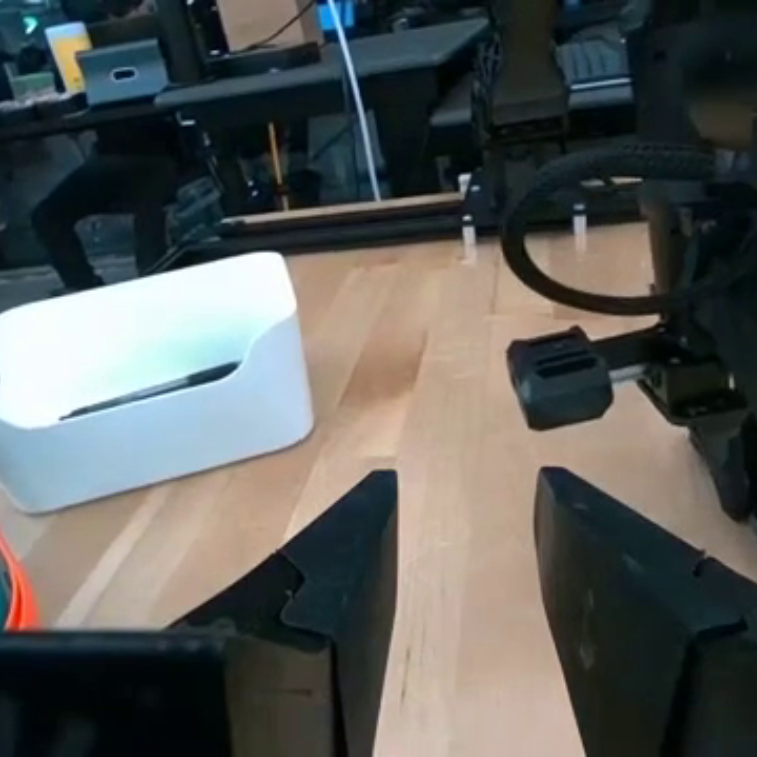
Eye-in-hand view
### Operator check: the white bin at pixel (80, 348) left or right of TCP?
Left

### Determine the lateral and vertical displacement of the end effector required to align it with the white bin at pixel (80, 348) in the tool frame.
Left by 238 millimetres, down by 80 millimetres

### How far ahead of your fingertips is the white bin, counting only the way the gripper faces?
355 millimetres

